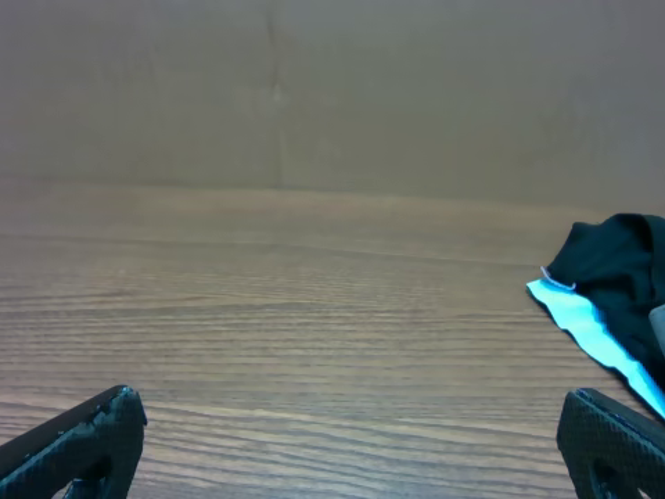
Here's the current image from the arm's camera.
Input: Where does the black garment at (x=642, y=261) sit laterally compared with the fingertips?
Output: 9.8 inches right.
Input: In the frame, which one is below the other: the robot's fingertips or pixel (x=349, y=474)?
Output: Pixel (x=349, y=474).
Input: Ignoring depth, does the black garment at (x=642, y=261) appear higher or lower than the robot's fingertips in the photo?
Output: Higher.
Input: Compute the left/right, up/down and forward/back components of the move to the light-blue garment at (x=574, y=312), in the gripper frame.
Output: 7.7 inches right / 5.7 inches down / 10.4 inches forward.
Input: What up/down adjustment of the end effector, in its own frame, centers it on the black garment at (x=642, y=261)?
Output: 3.9 inches down.
